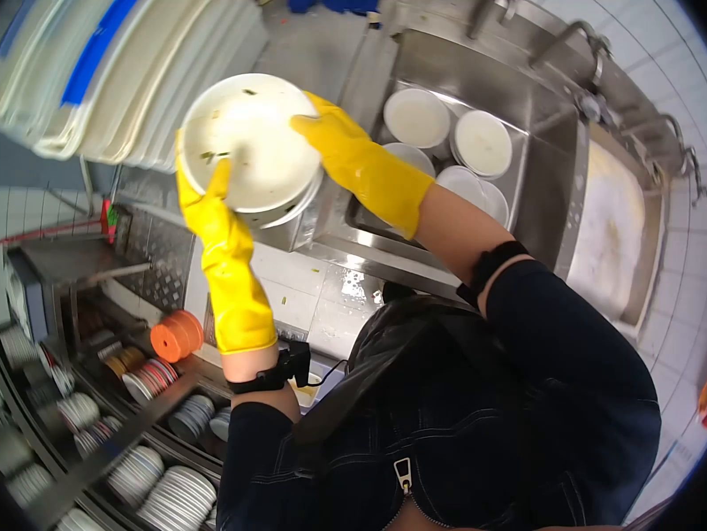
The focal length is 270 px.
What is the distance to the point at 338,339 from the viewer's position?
142.2 centimetres

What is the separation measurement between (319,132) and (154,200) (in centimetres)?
48.9

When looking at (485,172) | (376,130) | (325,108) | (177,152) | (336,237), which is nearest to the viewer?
(177,152)

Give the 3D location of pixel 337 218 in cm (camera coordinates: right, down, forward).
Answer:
(-3.1, -9.1, 52.3)

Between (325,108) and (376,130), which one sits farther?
(376,130)

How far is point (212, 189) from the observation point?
0.268 metres

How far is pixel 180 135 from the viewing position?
0.255 m

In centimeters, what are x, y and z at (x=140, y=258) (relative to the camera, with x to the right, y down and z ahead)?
(-146.6, -2.4, 145.8)

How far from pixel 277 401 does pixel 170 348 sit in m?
1.404

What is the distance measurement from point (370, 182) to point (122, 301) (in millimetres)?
2165

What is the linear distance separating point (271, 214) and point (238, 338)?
0.206 meters

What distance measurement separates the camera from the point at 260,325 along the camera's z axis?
322 millimetres

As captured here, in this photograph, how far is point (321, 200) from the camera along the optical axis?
20.21 inches

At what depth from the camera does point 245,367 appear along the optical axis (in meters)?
0.313

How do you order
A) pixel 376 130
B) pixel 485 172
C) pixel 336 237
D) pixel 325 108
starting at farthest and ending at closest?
pixel 376 130 → pixel 485 172 → pixel 336 237 → pixel 325 108

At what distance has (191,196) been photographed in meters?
0.280

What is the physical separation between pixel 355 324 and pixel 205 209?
4.072 ft

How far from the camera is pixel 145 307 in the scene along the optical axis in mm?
1520

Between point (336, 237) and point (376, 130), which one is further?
point (376, 130)

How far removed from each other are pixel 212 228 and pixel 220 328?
120mm

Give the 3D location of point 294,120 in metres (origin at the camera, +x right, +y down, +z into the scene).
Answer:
(-0.080, -0.199, 0.331)

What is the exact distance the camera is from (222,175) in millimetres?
280
